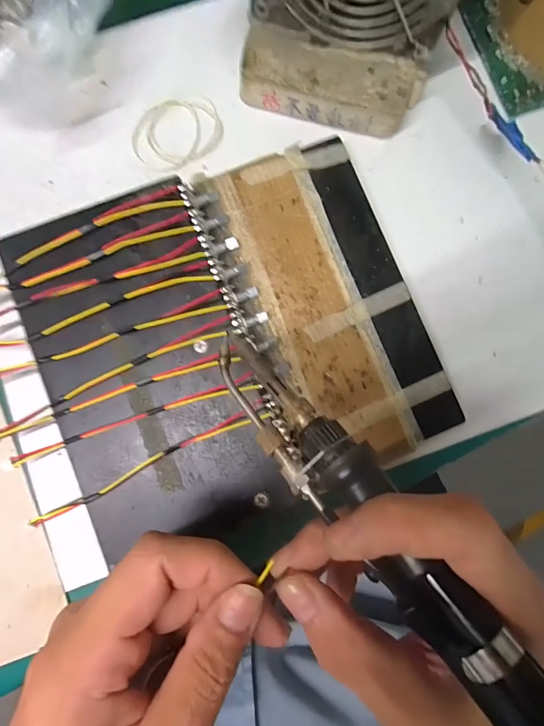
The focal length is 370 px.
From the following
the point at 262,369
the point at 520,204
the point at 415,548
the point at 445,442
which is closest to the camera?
the point at 415,548

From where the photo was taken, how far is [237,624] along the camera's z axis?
0.135 meters

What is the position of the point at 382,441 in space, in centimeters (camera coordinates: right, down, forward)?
(6.8, 4.8, 22.5)

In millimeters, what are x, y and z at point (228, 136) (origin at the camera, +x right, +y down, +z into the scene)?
(-30, -157, 254)

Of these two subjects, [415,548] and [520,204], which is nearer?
[415,548]

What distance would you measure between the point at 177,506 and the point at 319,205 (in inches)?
8.07

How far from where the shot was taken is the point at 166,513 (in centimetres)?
20.2

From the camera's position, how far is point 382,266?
23.8 cm

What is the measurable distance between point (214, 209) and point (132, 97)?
0.343 feet

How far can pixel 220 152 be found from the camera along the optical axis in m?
0.252

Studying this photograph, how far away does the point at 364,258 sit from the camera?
0.776ft

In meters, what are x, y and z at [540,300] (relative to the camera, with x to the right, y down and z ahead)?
(0.185, -0.043, 0.251)

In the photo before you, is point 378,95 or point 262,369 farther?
point 378,95

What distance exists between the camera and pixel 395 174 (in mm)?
257

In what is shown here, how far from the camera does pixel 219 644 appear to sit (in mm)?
130

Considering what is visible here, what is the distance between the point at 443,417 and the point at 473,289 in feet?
0.299

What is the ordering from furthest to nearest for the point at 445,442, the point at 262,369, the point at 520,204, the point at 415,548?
the point at 520,204 > the point at 445,442 > the point at 262,369 > the point at 415,548

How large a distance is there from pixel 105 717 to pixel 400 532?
0.107 meters

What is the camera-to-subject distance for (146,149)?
24.9cm

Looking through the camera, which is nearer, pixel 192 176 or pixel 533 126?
pixel 192 176

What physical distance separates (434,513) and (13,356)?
26.3 centimetres

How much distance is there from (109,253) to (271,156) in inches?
4.81

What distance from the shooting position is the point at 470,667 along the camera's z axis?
10.9 cm
